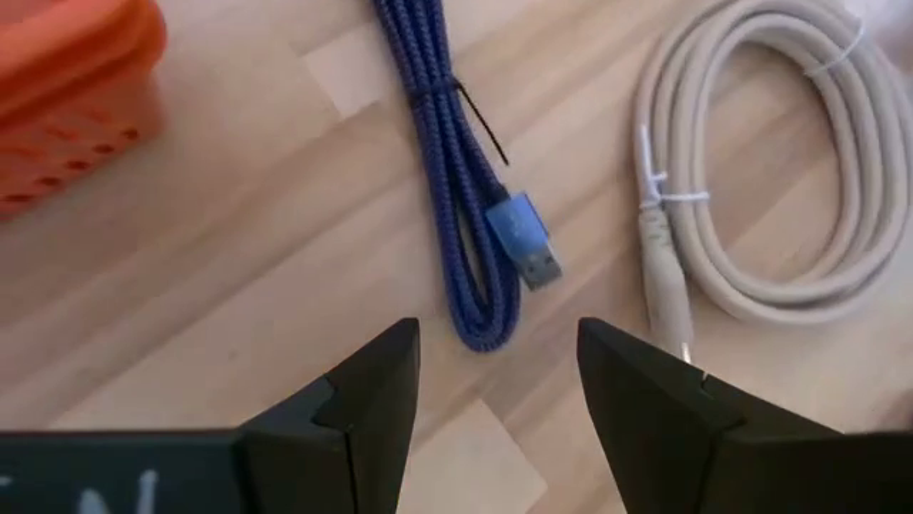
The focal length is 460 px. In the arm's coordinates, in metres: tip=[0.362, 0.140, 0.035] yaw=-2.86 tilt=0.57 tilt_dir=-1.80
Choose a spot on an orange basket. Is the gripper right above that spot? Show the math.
Orange basket: at (72, 99)
Where the gripper would land: (456, 338)
Gap right in the picture ≈ -0.084 m
Gap up in the picture ≈ 0.043 m
Picture right, in the arm's axes = (cos(yaw), sin(yaw)) = (cos(-2.86), sin(-2.86)) = (-0.961, -0.278)
Picture up, in the arm's axes = (-sin(yaw), cos(yaw)) = (0.278, -0.961)
Move = gap right × picture right + gap up × picture up = -0.084 × (-0.961, -0.278) + 0.043 × (0.278, -0.961) = (0.093, -0.018) m
New position = tip + move = (0.362, 0.140) + (0.093, -0.018) = (0.455, 0.122) m
Distance to move = √(0.093² + (-0.018)²) = 0.095 m
Lined up (within 0.02 m)? 0.095 ≥ 0.02, so no
